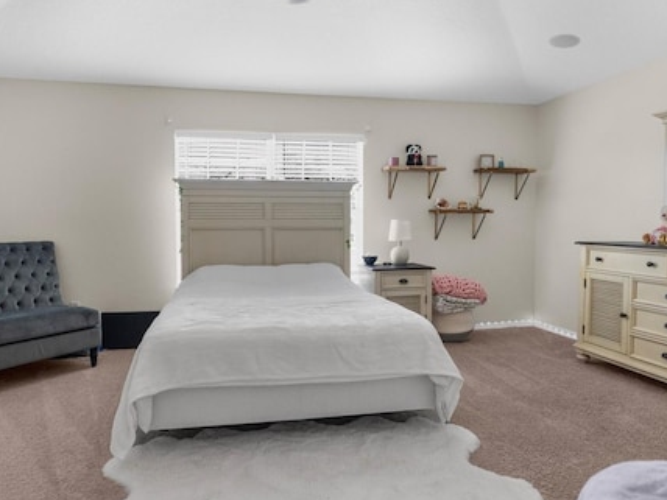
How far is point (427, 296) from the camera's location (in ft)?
15.5

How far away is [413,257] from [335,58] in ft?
7.48

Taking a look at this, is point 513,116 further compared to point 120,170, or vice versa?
point 513,116

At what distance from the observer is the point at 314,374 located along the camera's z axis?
250 centimetres

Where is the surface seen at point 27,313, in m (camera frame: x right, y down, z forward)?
(-2.39, 0.50, 3.58)

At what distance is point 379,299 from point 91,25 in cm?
300

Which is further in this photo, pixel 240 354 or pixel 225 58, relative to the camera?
pixel 225 58

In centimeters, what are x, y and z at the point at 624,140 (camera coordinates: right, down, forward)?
(263, -100, 448)

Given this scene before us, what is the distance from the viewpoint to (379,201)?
5.15 meters

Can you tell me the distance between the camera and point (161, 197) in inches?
182

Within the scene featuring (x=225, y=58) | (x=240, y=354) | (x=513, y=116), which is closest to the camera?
(x=240, y=354)

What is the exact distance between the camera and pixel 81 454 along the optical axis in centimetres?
243

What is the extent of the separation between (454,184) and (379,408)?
11.0ft

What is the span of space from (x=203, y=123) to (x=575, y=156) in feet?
12.5

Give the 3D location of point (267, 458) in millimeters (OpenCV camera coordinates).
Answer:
(-336, 1038, 2376)

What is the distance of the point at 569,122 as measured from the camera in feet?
16.7

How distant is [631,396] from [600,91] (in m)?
2.89

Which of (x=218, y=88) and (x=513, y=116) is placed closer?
(x=218, y=88)

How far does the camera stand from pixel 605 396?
3.40m

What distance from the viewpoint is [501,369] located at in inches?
156

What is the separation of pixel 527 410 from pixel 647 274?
1449 mm

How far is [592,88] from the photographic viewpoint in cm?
480

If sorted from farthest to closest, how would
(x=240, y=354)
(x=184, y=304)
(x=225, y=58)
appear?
(x=225, y=58) → (x=184, y=304) → (x=240, y=354)
